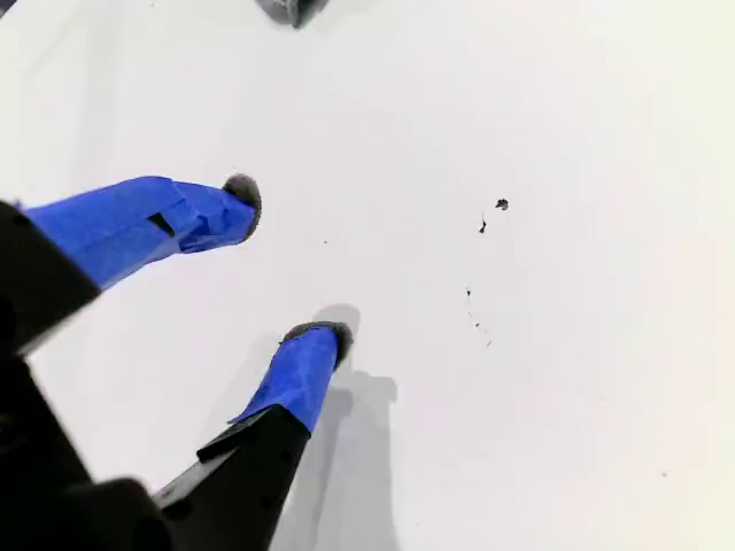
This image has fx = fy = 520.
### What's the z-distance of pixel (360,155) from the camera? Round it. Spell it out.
Nineteen centimetres

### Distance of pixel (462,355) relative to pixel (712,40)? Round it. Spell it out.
Eleven centimetres

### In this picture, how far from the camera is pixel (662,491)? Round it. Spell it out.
Twelve centimetres

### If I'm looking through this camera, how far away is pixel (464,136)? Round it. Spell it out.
Seventeen centimetres

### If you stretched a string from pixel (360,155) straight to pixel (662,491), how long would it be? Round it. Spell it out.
Fourteen centimetres

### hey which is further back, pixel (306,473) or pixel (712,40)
Pixel (306,473)

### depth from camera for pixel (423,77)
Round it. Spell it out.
Eighteen centimetres

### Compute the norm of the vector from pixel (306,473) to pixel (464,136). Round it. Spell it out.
Twelve centimetres

